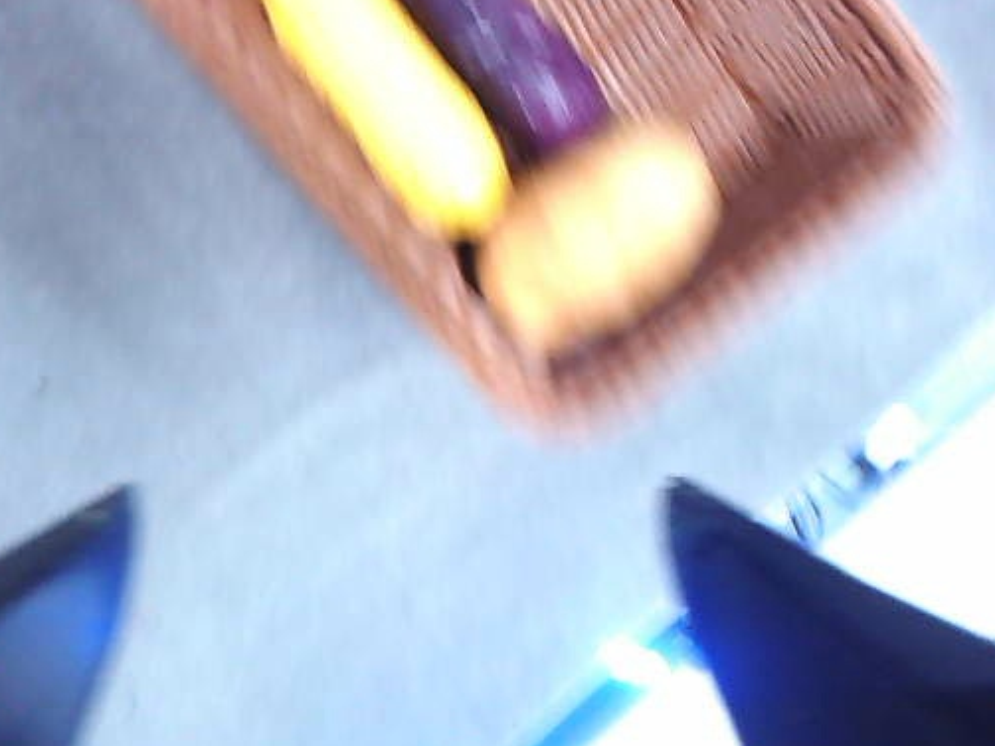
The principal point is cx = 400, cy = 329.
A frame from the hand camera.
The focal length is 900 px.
Compute the position of the potato relative to the camera in m. Axis convention: x right, y down, z forward.
[0.083, -0.050, 0.316]

Find x, y, z, in m, such that the eggplant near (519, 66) is at the fingertip point plus (x, y, z) along the camera axes x right, y down, z forward.
[0.045, -0.126, 0.205]

What is the vector from the point where the gripper's fingertips close together to the yellow vegetable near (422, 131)? Camera axes: x right, y down, z forward. Unit: m.
[0.008, -0.101, 0.203]

